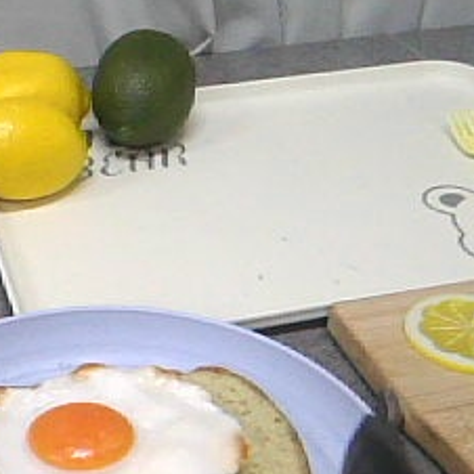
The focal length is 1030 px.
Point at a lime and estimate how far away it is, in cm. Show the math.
Position in the image: (143, 78)
Opposite edges: (142, 30), (142, 145)
Size in the image = 145 - 30 = 115 px
Physical size: about 7.2 cm
Distance = focal length * physical size / size in the image = 1030 * 7.2 / 115 = 64.5 cm
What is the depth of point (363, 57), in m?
0.799
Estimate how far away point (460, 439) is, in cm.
41.5
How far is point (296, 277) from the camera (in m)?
0.539
